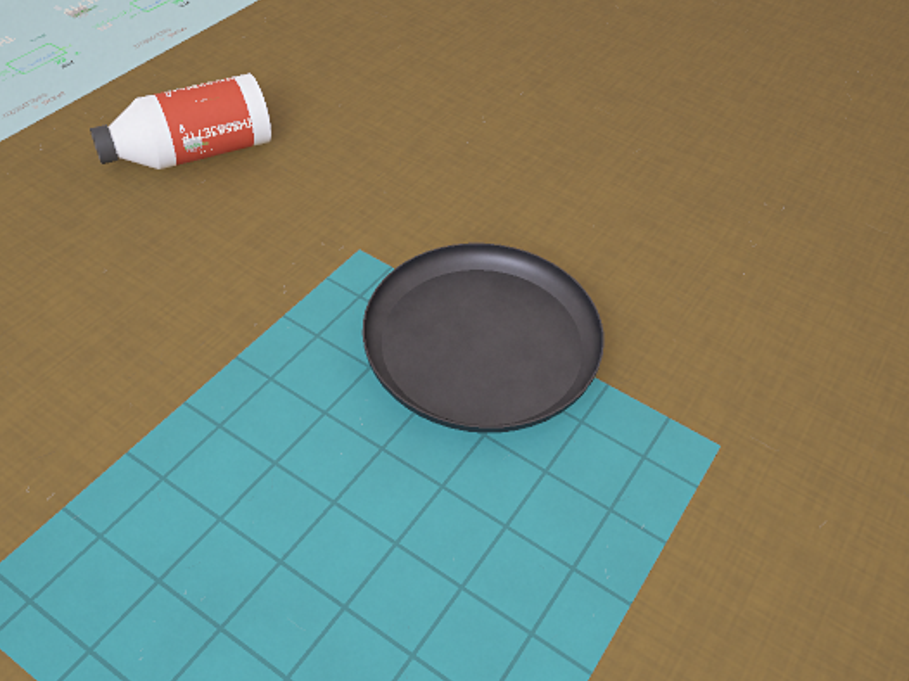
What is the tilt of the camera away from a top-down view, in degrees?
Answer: 40
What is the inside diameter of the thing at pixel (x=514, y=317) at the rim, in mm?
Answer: 170
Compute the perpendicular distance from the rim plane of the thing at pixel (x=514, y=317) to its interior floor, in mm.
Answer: 16
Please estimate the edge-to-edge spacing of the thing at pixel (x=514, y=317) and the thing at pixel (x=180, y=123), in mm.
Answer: 189
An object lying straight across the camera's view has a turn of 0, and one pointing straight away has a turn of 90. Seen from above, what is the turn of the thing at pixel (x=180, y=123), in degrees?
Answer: 27
